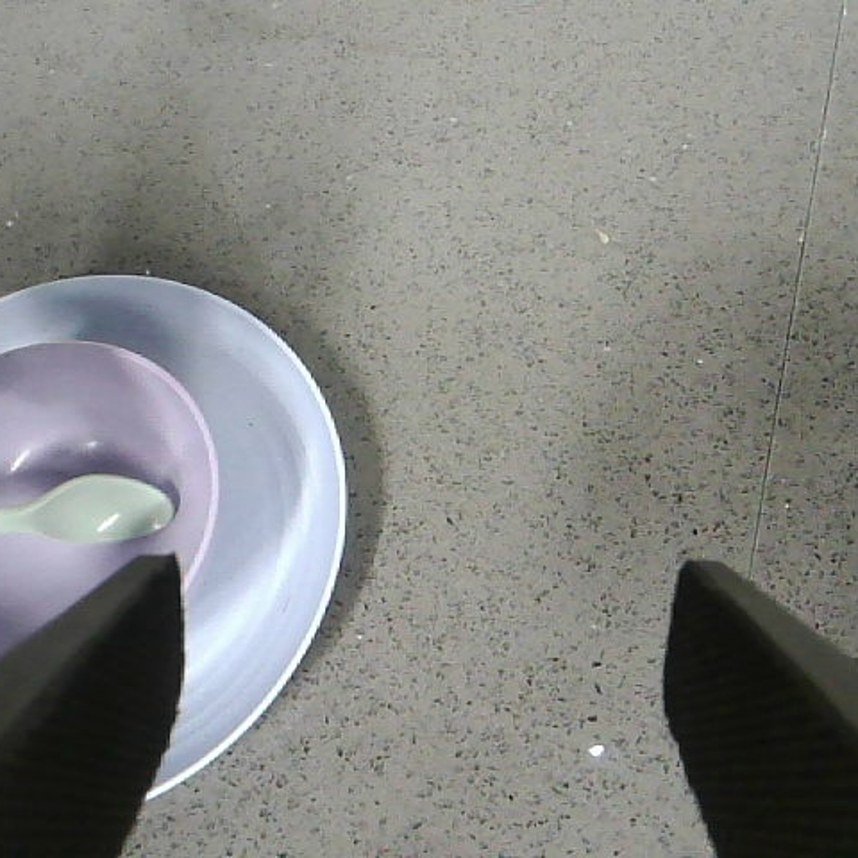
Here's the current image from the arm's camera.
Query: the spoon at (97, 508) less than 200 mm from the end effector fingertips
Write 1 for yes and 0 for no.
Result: 0
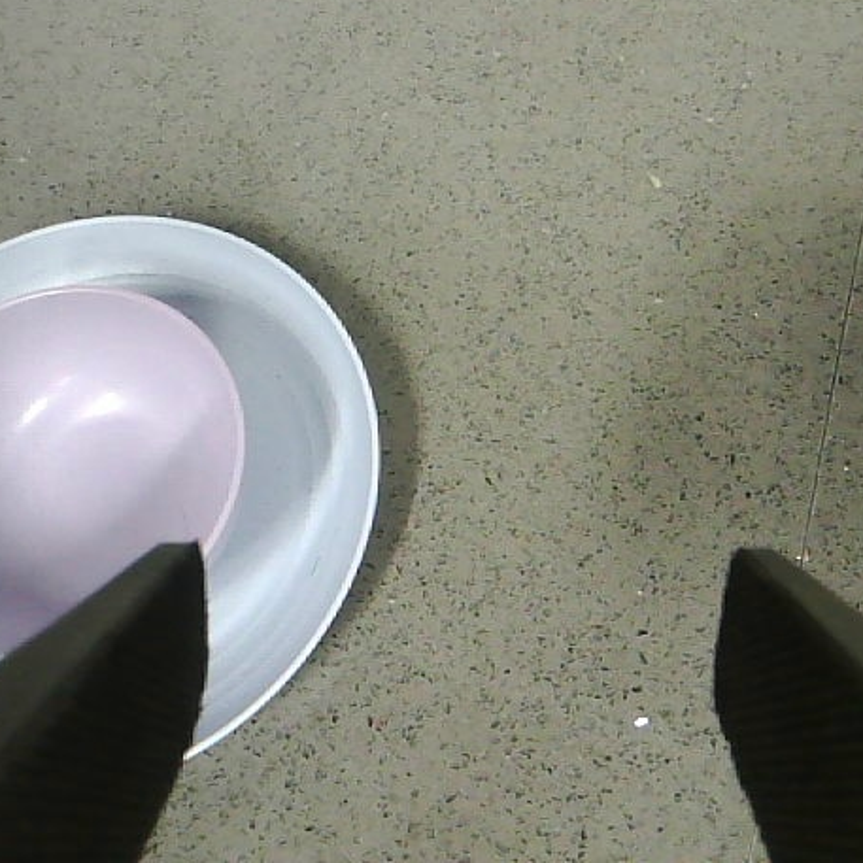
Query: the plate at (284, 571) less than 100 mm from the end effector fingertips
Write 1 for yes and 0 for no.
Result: 0
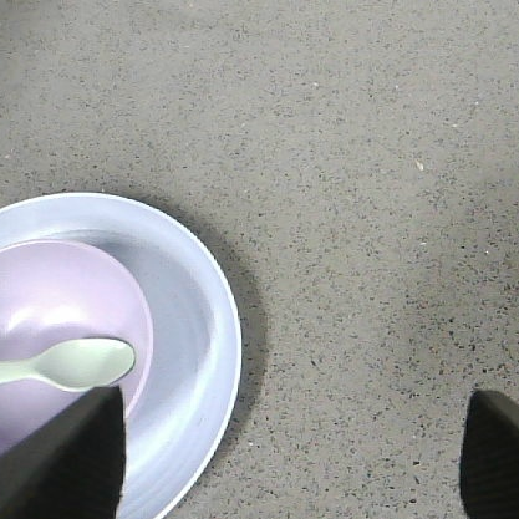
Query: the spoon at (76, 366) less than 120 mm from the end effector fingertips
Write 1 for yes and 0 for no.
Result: 0
